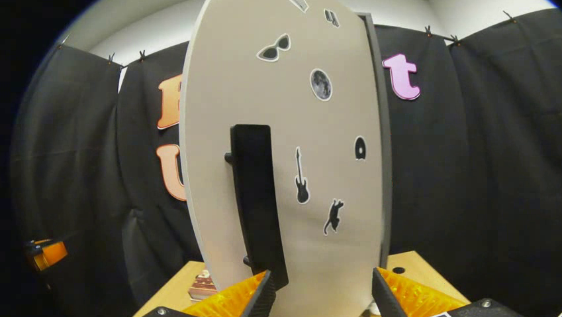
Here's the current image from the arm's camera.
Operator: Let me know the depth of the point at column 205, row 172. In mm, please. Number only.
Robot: 153
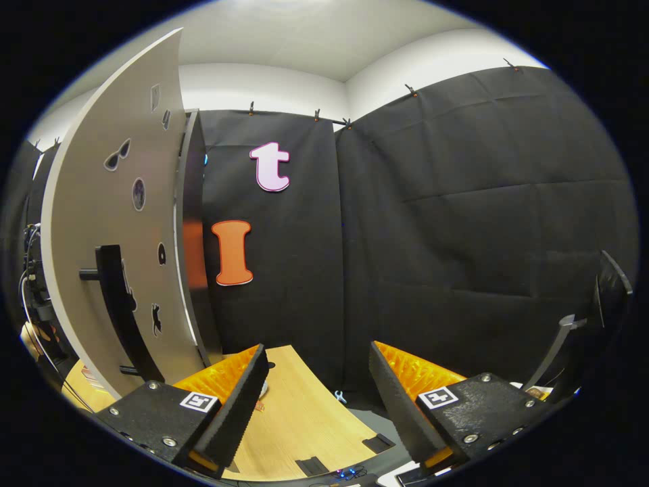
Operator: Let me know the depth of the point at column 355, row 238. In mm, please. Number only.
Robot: 1057
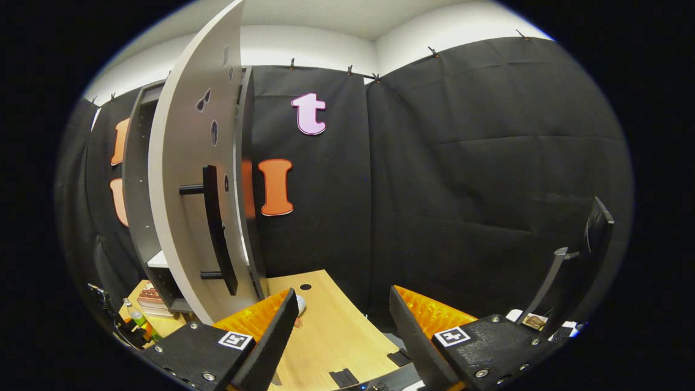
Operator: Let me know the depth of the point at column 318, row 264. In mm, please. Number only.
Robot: 1043
